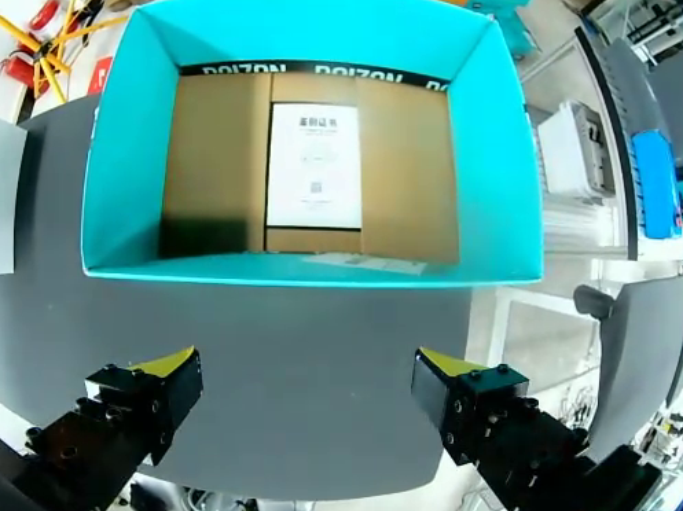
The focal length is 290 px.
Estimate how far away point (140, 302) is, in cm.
34.8
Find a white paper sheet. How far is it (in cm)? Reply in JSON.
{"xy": [316, 166], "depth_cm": 34.7}
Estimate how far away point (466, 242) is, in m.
0.330
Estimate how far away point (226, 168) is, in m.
0.343
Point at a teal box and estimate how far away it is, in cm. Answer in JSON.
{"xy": [129, 135], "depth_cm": 24.4}
